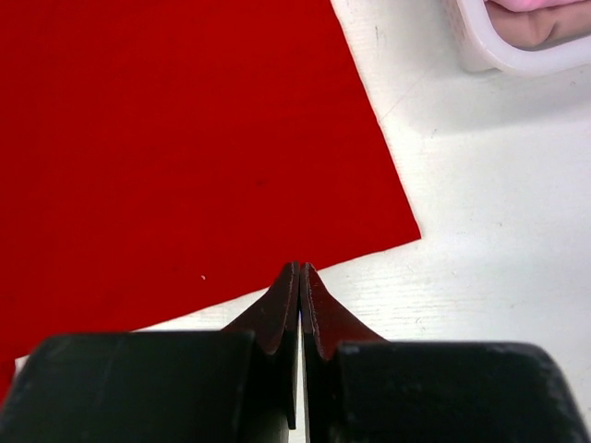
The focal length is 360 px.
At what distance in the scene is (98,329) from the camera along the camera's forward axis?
32.3 centimetres

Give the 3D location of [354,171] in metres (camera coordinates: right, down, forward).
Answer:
(0.044, -0.048, 0.310)

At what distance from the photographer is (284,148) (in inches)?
12.25

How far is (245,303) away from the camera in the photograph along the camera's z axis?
317 millimetres

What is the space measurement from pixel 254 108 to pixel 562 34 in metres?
0.239

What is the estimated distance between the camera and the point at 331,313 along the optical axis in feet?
0.299

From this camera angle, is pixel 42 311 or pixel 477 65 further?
pixel 42 311

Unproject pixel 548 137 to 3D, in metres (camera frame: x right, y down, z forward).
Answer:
(0.208, -0.077, 0.304)

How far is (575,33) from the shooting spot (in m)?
0.263

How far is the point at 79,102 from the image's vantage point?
12.48 inches

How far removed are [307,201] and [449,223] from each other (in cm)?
12.3

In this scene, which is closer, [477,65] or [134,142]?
[477,65]

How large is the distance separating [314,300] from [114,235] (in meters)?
0.277

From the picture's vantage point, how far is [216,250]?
316 mm

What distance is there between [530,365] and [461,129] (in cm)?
31.2

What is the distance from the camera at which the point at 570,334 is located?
30.8 cm

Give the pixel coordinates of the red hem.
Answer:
(277, 281)

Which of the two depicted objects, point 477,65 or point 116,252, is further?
point 116,252
